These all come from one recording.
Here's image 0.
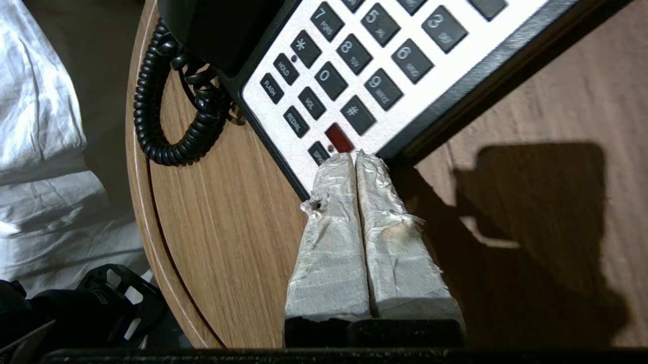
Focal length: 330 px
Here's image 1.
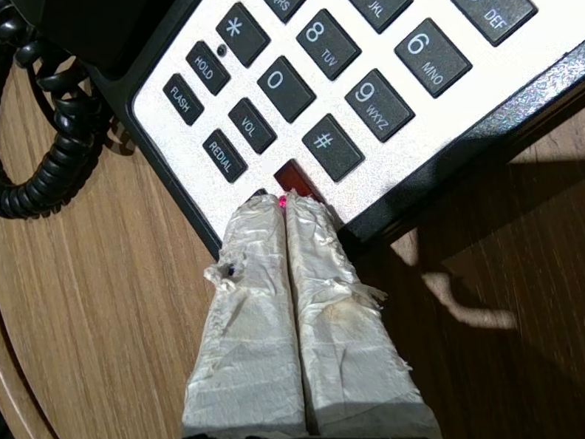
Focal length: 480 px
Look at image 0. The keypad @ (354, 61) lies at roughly 136 millimetres from the camera.
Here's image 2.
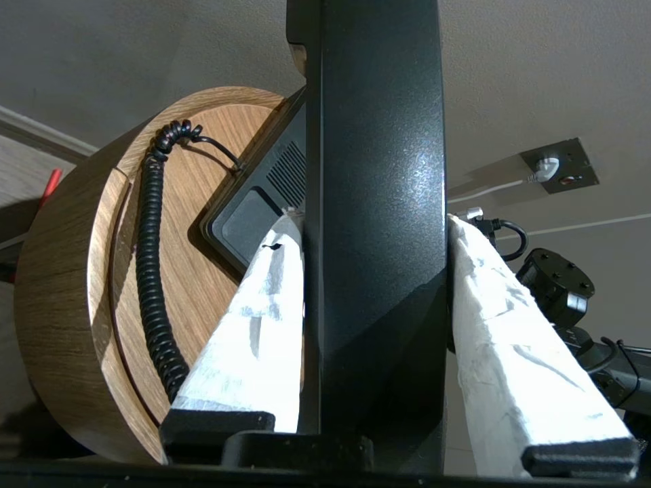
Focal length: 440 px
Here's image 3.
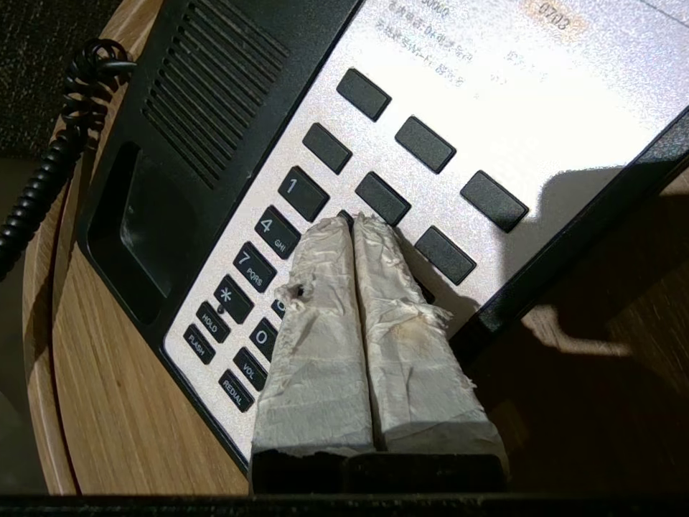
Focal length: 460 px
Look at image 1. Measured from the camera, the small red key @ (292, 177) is 130 millimetres away.
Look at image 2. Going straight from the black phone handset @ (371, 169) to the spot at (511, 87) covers 591 millimetres.
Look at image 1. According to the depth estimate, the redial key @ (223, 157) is 138 millimetres from the camera.
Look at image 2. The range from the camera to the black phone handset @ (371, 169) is 99 millimetres.
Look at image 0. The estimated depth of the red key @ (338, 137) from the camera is 146 millimetres.
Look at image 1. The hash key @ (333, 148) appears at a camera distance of 124 millimetres.
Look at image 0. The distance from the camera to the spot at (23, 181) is 384 millimetres.
